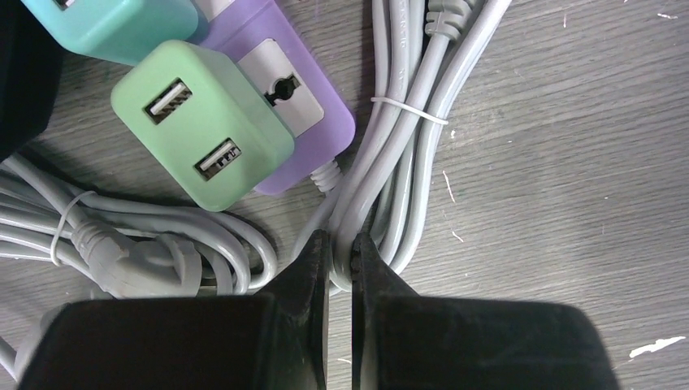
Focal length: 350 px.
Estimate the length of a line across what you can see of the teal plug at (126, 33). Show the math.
Real size ≈ 3.7 cm
Edge pixels: (49, 33), (194, 33)
Size in pixels = 194 - 49 = 145 px
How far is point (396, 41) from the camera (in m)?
0.13
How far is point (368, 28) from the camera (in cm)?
14.6
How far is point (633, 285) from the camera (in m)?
0.18
